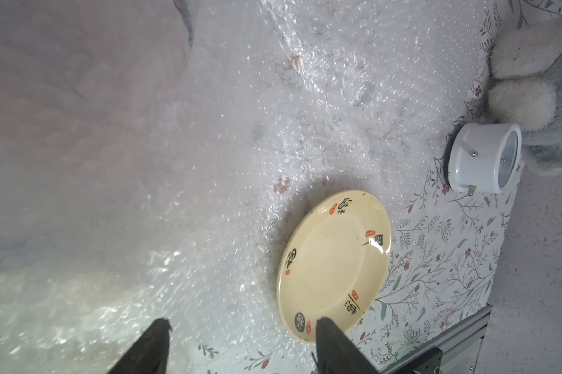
Query: you're the gripper. is the cream plate at (336, 256) less than 9.4 cm from your fingertips? Return a boolean.
Result: false
